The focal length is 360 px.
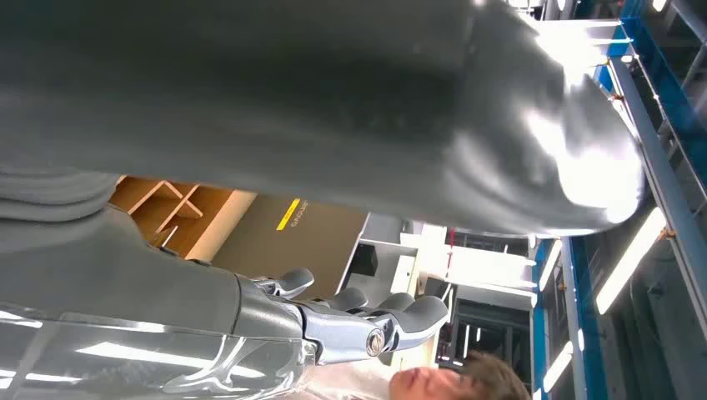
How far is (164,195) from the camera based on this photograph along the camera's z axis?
334 mm

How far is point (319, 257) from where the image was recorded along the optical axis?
45.1cm

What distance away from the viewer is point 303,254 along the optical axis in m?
0.466

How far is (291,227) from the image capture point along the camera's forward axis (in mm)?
522

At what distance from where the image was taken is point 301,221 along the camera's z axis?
52.4cm

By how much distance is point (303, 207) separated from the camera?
1.792 ft

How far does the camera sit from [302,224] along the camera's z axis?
517mm

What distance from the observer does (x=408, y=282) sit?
2756 mm

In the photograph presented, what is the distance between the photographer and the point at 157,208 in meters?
0.325
